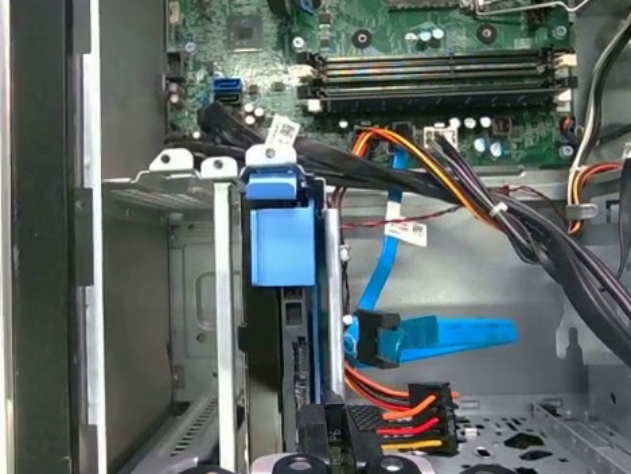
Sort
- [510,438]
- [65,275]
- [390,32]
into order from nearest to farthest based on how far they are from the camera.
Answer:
[65,275] → [510,438] → [390,32]

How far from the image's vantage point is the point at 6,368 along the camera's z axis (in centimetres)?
34.1

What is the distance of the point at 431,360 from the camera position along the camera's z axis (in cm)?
33.3

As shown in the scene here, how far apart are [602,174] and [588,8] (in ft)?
0.365

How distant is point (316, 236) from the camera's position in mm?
190

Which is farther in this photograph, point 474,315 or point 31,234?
point 474,315

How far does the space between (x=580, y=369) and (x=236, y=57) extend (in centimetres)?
28.4

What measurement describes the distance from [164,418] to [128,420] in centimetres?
6.4

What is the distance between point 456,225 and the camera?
33.5 centimetres

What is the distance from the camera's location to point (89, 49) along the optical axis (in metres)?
0.171

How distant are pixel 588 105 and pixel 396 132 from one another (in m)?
0.119

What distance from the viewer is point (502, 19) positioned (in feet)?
1.046

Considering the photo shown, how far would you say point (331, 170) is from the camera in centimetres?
25.9

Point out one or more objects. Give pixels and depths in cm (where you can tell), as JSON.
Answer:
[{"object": "flat disk", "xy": [280, 247], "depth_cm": 17.9}, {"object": "red-orange-yellow wire plug", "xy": [413, 419]}]

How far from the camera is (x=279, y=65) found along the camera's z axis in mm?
321

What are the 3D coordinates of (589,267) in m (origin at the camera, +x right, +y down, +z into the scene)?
(0.122, 0.013, 0.239)

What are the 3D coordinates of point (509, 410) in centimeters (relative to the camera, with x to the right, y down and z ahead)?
(11.7, 10.5, 32.7)

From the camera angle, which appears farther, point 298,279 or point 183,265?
point 183,265
